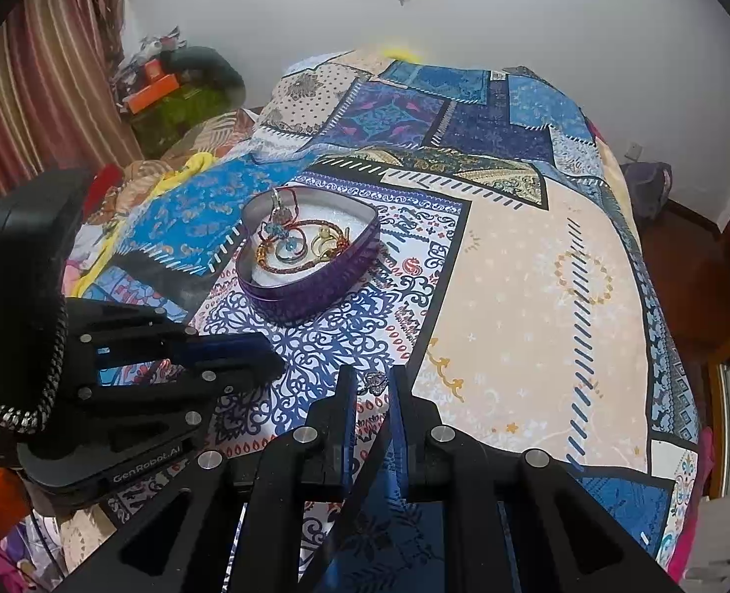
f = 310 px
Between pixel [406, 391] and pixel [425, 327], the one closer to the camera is pixel [406, 391].
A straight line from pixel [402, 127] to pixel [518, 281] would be 15 inches long.
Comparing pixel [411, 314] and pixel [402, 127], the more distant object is pixel [402, 127].
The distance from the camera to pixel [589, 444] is 5 inches.
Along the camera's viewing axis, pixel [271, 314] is 7 inches out.
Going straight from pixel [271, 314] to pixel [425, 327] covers 4 inches.
